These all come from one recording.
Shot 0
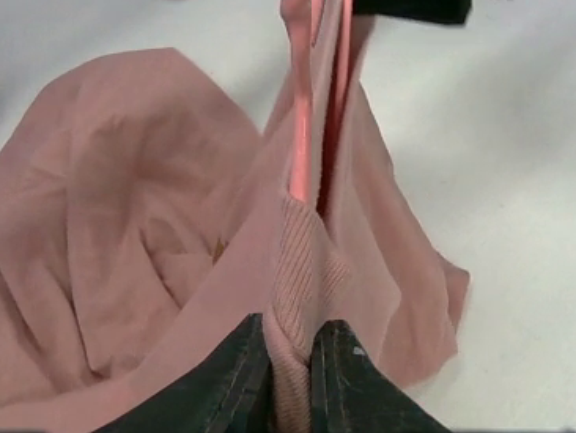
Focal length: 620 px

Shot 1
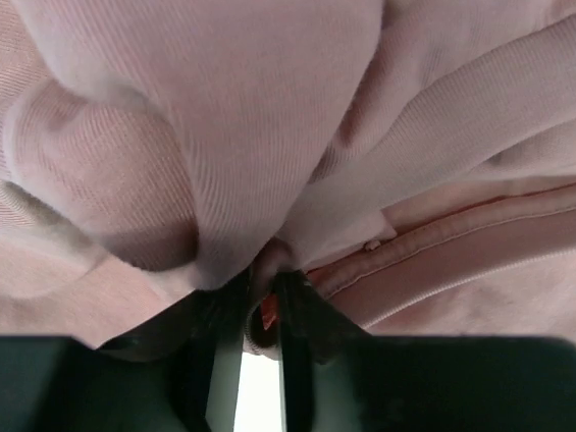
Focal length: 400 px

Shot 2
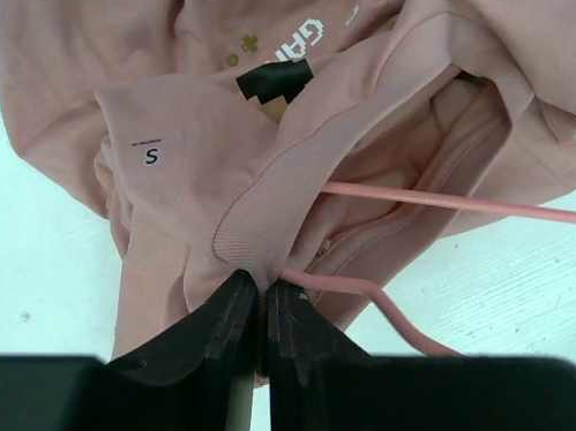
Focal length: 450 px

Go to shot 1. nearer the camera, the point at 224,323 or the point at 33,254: the point at 224,323
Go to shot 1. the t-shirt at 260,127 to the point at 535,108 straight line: 6.4 cm
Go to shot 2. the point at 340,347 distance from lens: 8.3 cm
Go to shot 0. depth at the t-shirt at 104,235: 45.6 cm
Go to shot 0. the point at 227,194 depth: 47.1 cm
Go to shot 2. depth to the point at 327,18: 25.7 cm
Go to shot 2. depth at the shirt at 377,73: 19.1 cm
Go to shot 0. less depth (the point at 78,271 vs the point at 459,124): the point at 78,271
